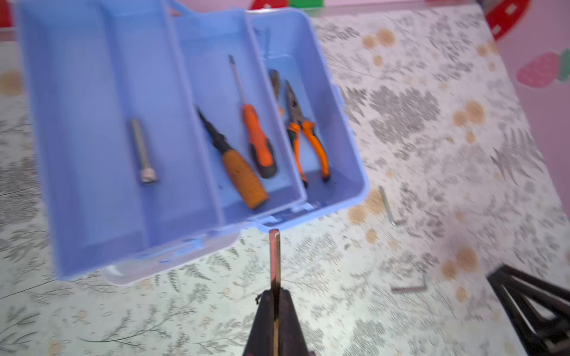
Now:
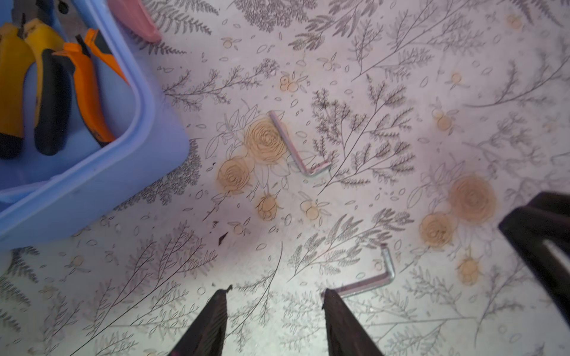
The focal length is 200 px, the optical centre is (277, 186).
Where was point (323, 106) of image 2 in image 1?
[405, 191]
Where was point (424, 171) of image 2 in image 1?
[447, 238]
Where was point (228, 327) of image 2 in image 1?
[343, 295]
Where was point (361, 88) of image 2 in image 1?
[424, 187]
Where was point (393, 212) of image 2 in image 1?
[430, 255]
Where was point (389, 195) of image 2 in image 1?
[430, 246]
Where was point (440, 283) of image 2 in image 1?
[447, 297]
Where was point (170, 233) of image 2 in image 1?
[320, 236]
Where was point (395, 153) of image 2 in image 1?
[436, 225]
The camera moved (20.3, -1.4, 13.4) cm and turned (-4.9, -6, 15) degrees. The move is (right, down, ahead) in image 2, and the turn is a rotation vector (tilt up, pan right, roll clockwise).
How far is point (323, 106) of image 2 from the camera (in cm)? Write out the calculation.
Match in image 1: (405, 191)
Lens distortion: small
With the camera's turn undone = (405, 191) rotated by (4.9, 6, -15) degrees = (432, 135)
Shift in x = 432 − 323 = 109 px
Pixels from centre = 432 − 277 = 155 px
Depth = (focal length × move right − pixels from centre × move ahead) / shift = (200 × 20.3 − 155 × 13.4) / 109 = (4060 − 2077) / 109 = 1983 / 109 = 18.2 cm
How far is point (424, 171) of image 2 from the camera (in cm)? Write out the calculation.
Match in image 1: (447, 238)
Lens distortion: small
With the camera's turn undone = (447, 238) rotated by (4.9, 6, -15) degrees = (491, 172)
Shift in x = 491 − 424 = 67 px
Pixels from centre = 491 − 277 = 214 px
Depth = (focal length × move right − pixels from centre × move ahead) / shift = (200 × 20.3 − 214 × 13.4) / 67 = (4060 − 2867.6) / 67 = 1192.4 / 67 = 17.8 cm
